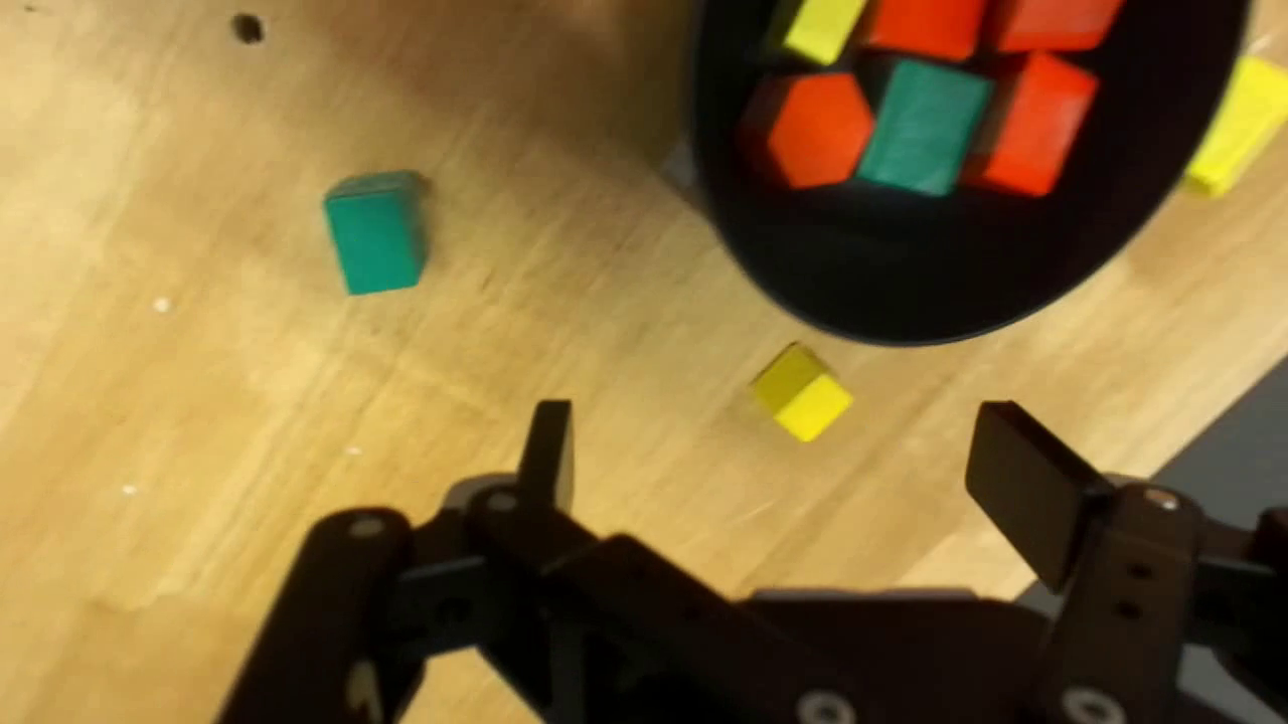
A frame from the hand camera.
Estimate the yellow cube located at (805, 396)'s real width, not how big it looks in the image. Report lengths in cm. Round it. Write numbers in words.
four centimetres
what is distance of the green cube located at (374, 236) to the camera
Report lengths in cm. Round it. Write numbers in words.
twenty-four centimetres
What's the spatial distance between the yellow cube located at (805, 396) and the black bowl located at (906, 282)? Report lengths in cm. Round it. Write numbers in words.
seven centimetres
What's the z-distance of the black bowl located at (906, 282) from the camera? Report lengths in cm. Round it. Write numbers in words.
twenty-six centimetres
